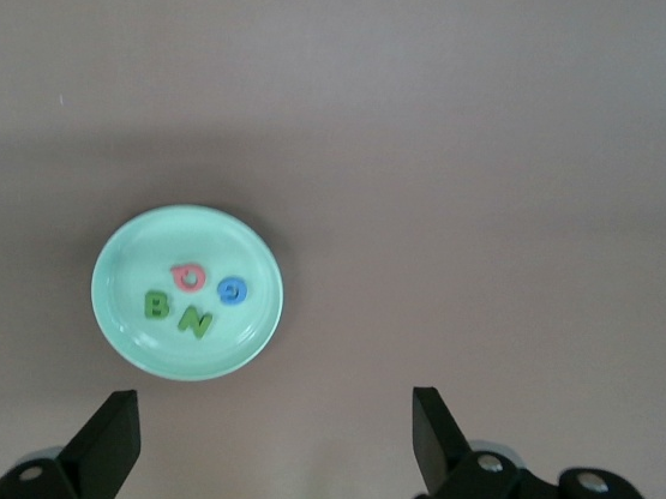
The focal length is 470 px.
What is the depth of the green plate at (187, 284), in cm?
48.7
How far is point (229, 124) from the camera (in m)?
0.466
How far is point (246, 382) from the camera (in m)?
0.551
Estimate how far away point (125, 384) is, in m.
0.539
